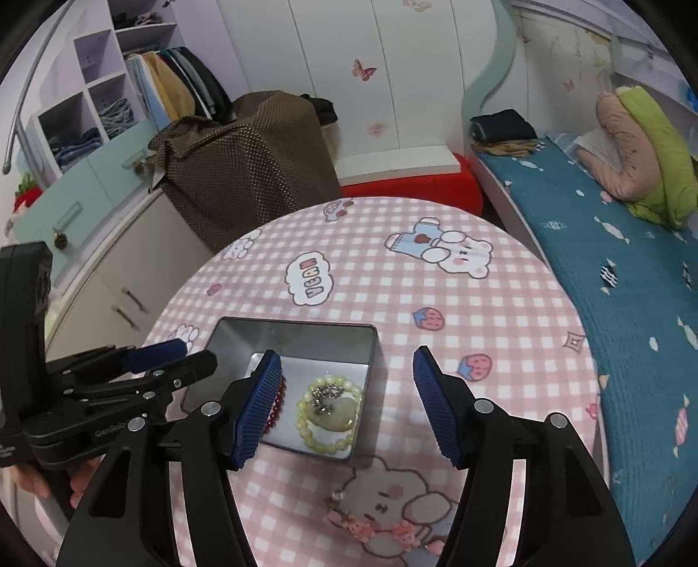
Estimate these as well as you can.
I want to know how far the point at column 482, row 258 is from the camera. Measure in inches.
11.3 in.

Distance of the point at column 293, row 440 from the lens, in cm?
Looks like 20.3 cm.

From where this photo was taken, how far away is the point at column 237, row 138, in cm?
The depth is 68.1 cm.

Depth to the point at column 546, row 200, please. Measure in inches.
Roughly 29.7 in from the viewpoint.

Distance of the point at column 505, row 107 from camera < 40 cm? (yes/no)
no

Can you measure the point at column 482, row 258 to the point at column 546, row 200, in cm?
Straight line: 80.5 cm.

